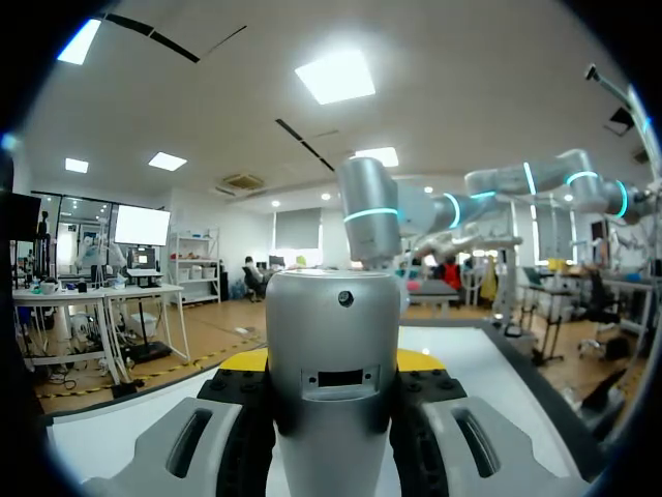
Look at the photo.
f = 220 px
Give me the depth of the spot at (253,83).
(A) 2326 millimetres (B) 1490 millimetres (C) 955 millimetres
B
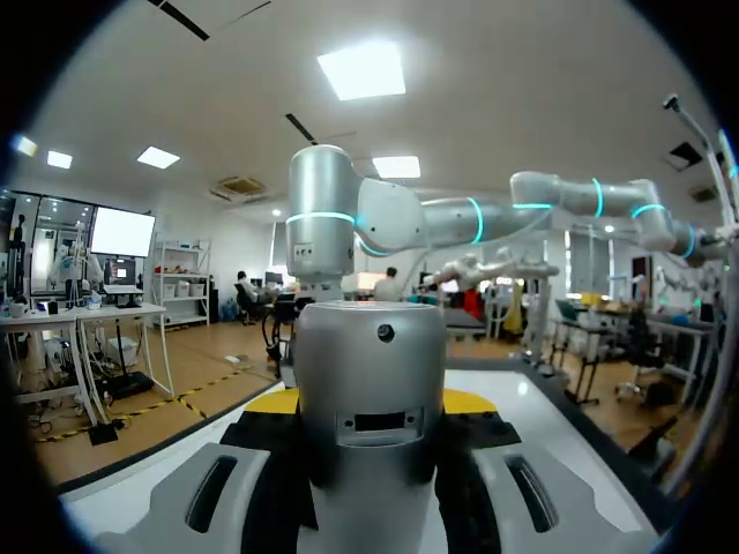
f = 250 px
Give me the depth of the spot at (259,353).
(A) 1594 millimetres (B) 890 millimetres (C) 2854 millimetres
C
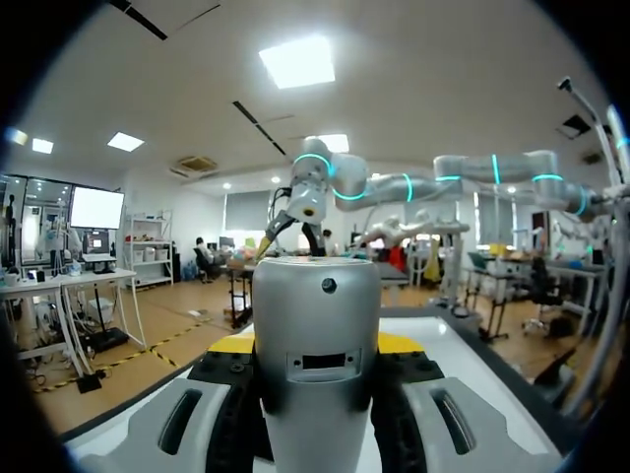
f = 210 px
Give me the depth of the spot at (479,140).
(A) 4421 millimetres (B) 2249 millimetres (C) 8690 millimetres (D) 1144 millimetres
B
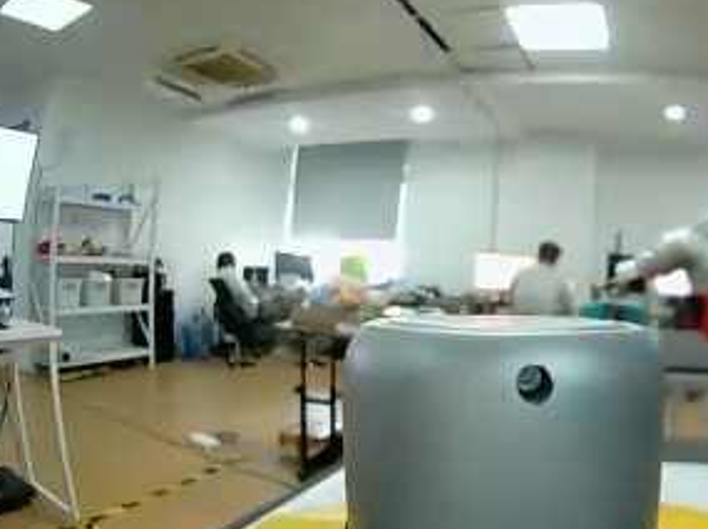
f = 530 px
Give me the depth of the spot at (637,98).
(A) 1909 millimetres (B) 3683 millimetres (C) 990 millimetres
B
